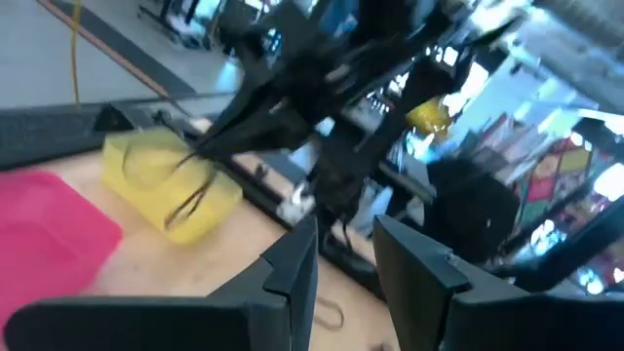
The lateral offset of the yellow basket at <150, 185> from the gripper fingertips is 238 millimeters to the left.
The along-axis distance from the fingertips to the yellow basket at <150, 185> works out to 308 millimeters.
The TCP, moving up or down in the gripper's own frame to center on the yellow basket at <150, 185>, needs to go 102 millimeters down.
